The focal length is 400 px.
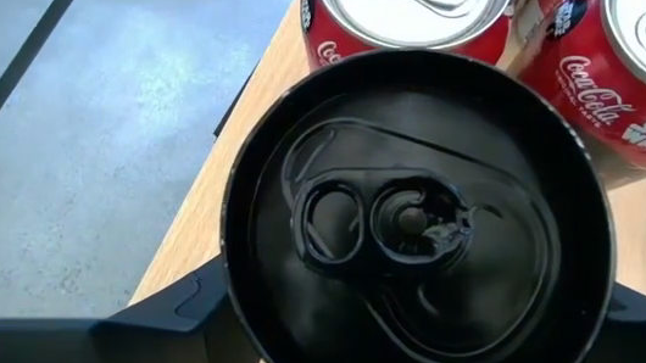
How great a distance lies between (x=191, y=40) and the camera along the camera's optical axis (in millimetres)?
1401

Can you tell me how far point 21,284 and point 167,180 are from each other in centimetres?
53.8

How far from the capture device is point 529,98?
0.225ft

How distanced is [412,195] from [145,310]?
0.154ft

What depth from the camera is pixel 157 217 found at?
1267 mm

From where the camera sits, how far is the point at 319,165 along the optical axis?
0.075 metres

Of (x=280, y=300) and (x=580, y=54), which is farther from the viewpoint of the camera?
(x=580, y=54)

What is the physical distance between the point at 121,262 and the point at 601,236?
1376 millimetres

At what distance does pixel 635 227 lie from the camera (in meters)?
0.338

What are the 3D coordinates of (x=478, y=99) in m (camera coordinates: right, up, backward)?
(0.030, 0.016, -0.074)

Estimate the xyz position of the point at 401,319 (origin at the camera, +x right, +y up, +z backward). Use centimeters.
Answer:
(1.4, -2.4, -6.8)

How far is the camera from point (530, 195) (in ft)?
0.232

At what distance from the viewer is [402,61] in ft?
0.240

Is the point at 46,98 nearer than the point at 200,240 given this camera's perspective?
No

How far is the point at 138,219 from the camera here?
126.7 centimetres

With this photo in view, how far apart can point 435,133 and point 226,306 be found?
4.8cm

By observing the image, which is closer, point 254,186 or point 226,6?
point 254,186

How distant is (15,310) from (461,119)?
155.0 cm

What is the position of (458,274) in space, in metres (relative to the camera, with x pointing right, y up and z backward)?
(0.024, -0.016, -0.068)

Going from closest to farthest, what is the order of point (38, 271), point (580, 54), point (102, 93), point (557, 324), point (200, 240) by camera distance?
point (557, 324) < point (580, 54) < point (200, 240) < point (38, 271) < point (102, 93)

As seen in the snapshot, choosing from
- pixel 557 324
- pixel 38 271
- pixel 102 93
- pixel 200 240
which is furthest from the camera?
pixel 102 93

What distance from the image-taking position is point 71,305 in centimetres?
121.7

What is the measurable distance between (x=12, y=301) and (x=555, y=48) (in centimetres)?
156.2
